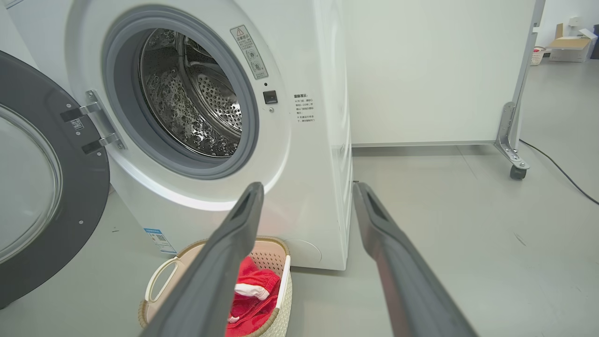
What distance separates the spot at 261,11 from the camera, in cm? 28.9 centimeters.
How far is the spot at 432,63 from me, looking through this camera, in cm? 79.2 centimeters.
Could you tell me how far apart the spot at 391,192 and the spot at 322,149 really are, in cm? 54.0 centimeters.
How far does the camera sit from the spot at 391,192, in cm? 81.5 centimeters.
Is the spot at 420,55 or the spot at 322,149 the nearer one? The spot at 322,149.
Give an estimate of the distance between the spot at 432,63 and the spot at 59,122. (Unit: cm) 102.2 centimeters.
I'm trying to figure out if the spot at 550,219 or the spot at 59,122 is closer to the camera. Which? The spot at 59,122.
